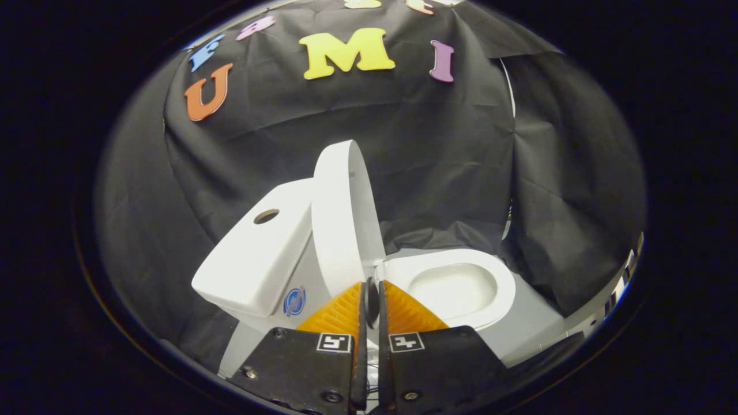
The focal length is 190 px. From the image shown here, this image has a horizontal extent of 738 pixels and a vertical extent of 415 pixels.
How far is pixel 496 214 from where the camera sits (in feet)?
3.48

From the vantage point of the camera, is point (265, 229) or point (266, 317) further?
point (265, 229)

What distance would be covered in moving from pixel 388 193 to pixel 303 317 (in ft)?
3.02

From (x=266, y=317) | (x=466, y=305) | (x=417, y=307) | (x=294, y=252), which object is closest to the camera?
(x=417, y=307)

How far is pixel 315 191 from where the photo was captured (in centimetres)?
15.1

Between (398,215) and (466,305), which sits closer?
(466,305)

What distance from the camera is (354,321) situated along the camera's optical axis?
87mm

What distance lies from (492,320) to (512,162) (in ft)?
3.31

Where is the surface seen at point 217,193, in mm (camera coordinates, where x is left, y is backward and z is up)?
(843, -720, 101)

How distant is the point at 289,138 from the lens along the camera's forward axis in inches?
28.69

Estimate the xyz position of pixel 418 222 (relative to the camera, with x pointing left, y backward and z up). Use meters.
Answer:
(-0.299, -1.217, -0.095)

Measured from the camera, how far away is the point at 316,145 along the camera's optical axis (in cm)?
79.0

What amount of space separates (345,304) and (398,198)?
3.302 feet

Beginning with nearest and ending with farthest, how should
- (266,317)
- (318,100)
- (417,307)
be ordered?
(417,307), (266,317), (318,100)

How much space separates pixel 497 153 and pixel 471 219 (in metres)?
0.55

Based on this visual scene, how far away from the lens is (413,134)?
0.89 meters

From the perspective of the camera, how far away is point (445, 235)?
1246 millimetres

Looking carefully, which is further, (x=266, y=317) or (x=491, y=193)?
(x=491, y=193)

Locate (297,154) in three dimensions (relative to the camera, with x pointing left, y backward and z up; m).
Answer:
(0.360, -0.789, 0.301)

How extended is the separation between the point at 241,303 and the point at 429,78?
114.0 cm

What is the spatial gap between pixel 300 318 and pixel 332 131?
826 millimetres

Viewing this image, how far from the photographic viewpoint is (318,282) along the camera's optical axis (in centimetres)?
26.8

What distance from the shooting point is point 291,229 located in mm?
229
